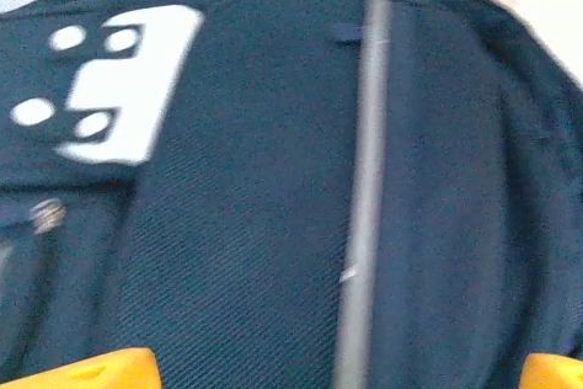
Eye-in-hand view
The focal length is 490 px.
Would the bag @ (336, 191) be too far for the gripper if its fingertips can move just 23 cm?
Options: No | Yes
No
In the wrist camera image, does the bag @ (336, 191) need to be moved right or left to be at the silver zip slider @ (46, 216)?
Options: right | left
left
Would the fingertips undershoot the silver zip slider @ (46, 216) if the gripper advanced 6 cm?
Options: Yes | No
Yes
